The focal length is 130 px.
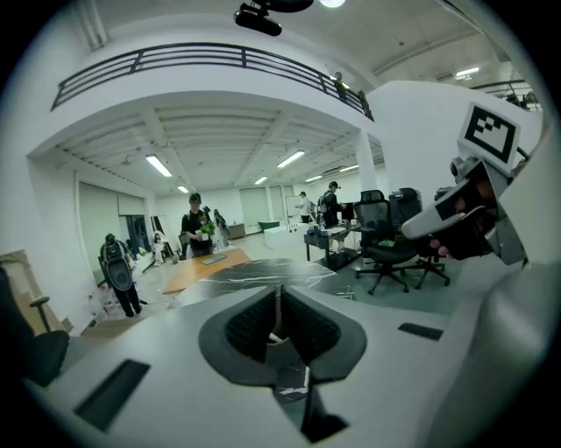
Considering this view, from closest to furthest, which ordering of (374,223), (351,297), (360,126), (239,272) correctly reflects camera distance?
(351,297), (239,272), (374,223), (360,126)

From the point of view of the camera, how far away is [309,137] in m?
2.778

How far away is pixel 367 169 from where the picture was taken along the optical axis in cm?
216.3

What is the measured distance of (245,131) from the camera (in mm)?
2216

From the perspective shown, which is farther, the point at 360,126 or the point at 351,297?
the point at 360,126

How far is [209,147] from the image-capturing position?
246.8 centimetres

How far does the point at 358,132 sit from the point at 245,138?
89.64 inches

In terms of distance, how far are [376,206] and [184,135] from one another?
3234 mm

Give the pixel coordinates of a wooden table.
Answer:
(206, 263)

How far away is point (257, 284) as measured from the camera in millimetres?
610

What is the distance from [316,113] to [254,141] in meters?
1.567

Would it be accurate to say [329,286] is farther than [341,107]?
No

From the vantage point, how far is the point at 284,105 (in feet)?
4.470

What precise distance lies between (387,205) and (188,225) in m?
2.841

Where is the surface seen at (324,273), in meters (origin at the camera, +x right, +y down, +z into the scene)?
(0.216, 0.257, 0.619)

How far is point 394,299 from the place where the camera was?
1017mm

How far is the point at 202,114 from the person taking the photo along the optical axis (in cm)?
143.5

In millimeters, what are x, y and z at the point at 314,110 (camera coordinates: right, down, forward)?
(462, -1569, 1511)
